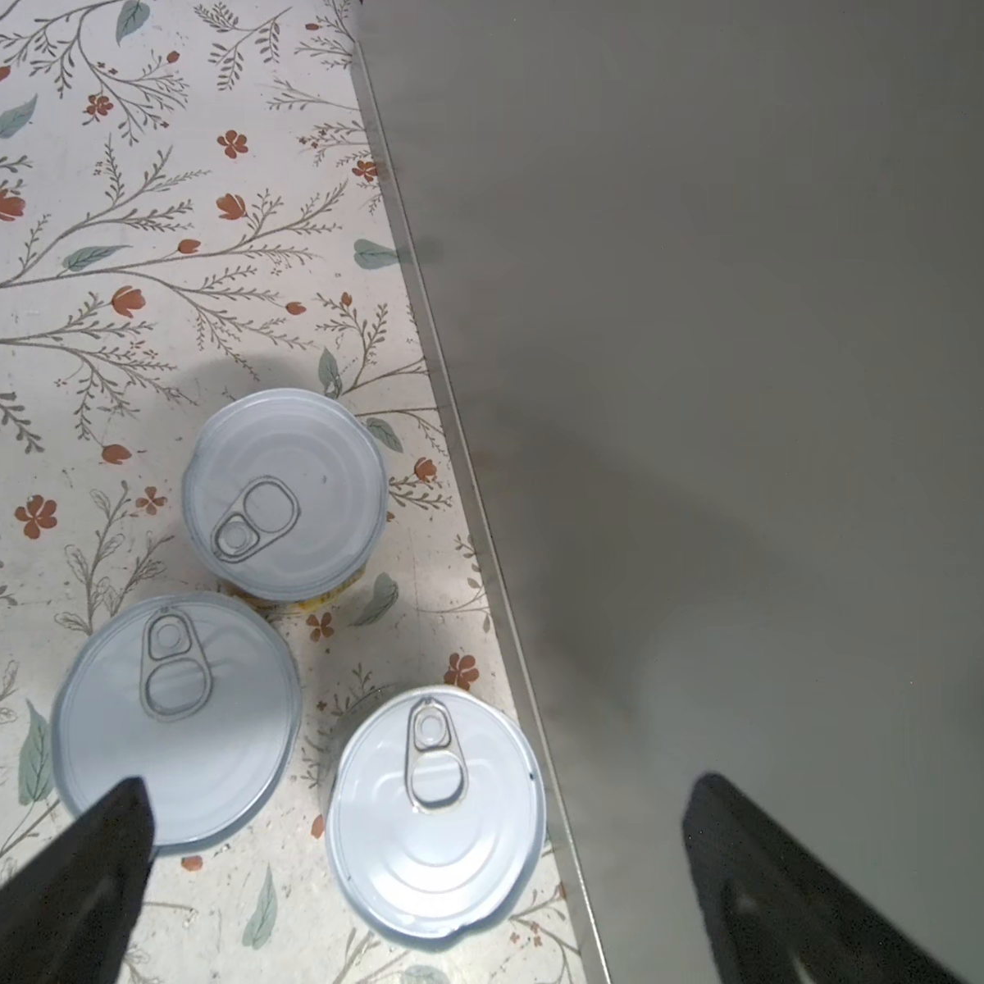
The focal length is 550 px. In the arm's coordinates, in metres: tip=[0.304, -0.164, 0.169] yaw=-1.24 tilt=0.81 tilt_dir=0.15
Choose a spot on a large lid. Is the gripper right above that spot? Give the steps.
Large lid: pixel (437, 801)
Going straight down, the gripper lands at: (357, 755)
Gap right in the image: about 0.027 m
Gap up in the image: about -0.014 m
Image right, in the arm's axes = (cos(yaw), sin(yaw)) = (cos(-1.24), sin(-1.24)) = (0.325, -0.946)
Image up, in the arm's axes = (-sin(yaw), cos(yaw)) = (0.946, 0.325)
Move = gap right * image right + gap up * image up = 0.027 * (0.325, -0.946) + (-0.014) * (0.946, 0.325) = (-0.004, -0.030) m
Target = tip + move = (0.304, -0.164) + (-0.004, -0.030) = (0.300, -0.194) m
Distance to move = sqrt((-0.004)^2 + (-0.030)^2) = 0.030 m
Lined up (within 0.02 m)? 0.030 >= 0.02, so no
